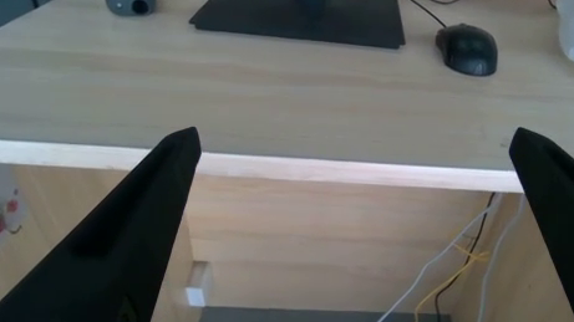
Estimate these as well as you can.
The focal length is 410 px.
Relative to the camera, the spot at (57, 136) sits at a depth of 27.4 centimeters.
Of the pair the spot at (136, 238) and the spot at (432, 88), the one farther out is the spot at (432, 88).
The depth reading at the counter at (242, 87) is 32.8 centimeters.
